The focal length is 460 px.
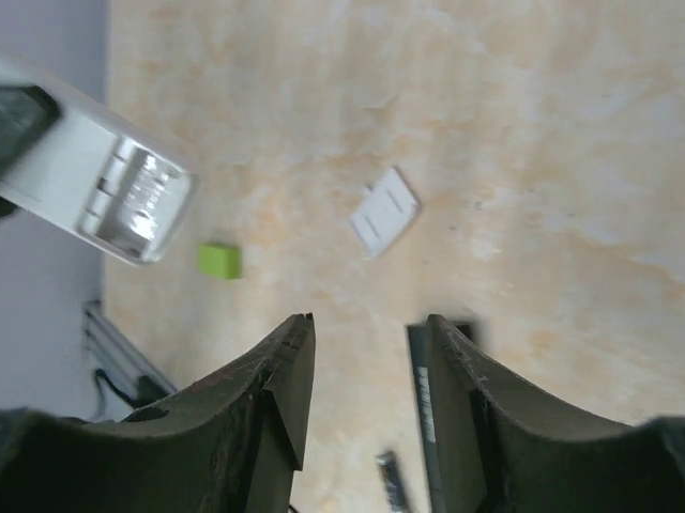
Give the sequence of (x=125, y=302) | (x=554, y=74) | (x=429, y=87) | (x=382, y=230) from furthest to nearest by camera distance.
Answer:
(x=125, y=302) → (x=382, y=230) → (x=429, y=87) → (x=554, y=74)

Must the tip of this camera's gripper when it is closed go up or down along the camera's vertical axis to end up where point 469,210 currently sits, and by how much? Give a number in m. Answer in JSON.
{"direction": "up", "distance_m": 0.045}

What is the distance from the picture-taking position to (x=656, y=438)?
1.28 inches

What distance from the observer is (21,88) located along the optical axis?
180mm

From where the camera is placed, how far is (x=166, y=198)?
0.663 feet

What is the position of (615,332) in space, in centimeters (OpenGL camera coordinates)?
(11.6, -3.2, -18.6)

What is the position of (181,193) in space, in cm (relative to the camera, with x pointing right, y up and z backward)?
(-6.7, 2.6, -20.0)

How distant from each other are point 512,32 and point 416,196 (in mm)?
93

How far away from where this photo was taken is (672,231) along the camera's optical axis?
16.9 centimetres

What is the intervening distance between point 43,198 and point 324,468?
249 millimetres

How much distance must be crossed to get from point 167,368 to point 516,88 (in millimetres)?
456

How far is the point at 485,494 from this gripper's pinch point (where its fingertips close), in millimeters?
82

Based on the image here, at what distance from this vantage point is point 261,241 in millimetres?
370

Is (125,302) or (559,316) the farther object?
(125,302)

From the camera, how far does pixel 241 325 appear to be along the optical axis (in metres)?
0.402

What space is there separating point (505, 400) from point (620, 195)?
14.4cm

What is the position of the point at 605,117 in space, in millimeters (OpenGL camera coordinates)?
(110, 58, -184)

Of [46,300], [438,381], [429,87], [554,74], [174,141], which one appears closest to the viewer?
[438,381]

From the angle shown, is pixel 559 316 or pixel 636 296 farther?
pixel 559 316

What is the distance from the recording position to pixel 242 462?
74 mm

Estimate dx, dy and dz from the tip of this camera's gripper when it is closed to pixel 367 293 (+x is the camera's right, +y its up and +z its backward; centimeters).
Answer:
(0.8, -0.2, -14.2)

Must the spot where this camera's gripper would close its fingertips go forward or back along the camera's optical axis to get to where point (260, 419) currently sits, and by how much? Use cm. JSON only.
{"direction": "back", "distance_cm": 6.4}

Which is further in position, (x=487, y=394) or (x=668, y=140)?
(x=668, y=140)

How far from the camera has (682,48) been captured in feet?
0.534

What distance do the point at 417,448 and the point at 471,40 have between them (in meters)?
0.227

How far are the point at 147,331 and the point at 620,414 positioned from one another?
0.503m

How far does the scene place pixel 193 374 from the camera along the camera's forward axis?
0.474 m
